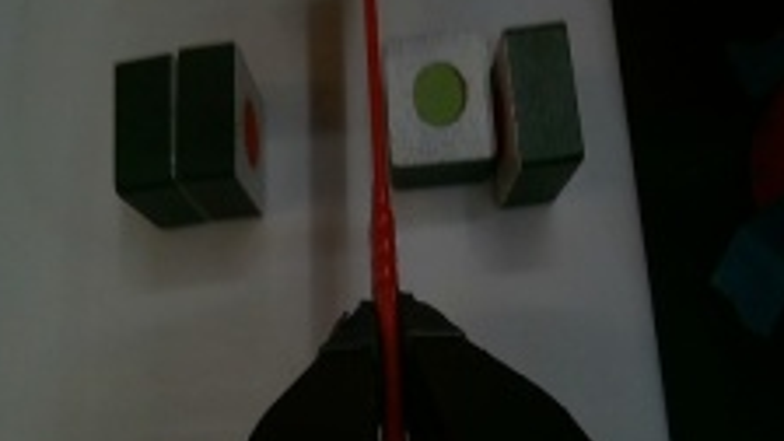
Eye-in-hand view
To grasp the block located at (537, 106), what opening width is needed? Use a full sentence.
The estimated width of the block located at (537, 106) is 1.1 in.
